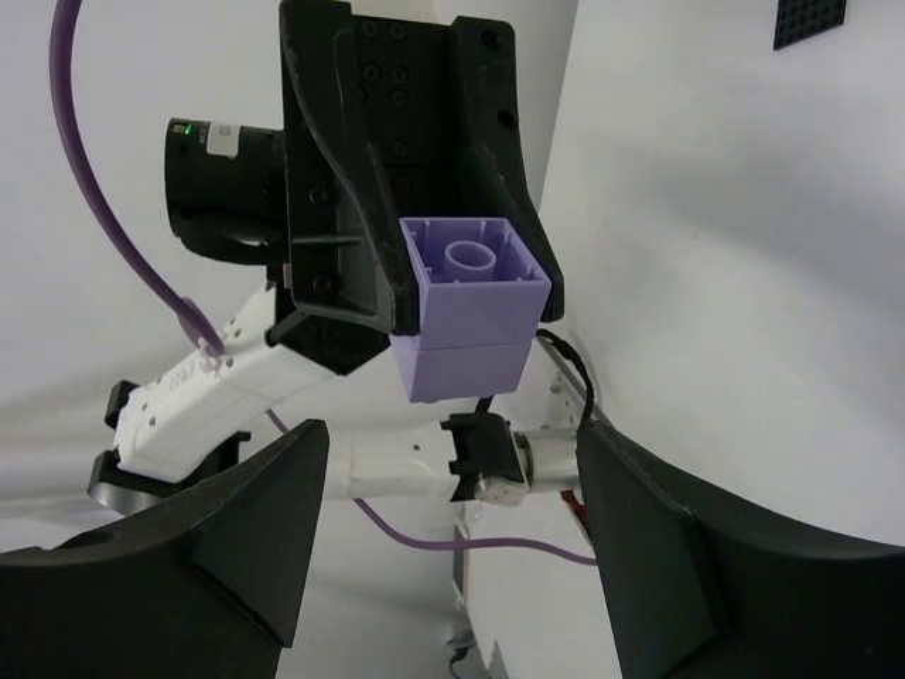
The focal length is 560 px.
How far must I push the gripper forward so the fingertips line up with the lavender lego brick seen at (467, 371), in inches? Return JSON.
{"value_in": 0.4}
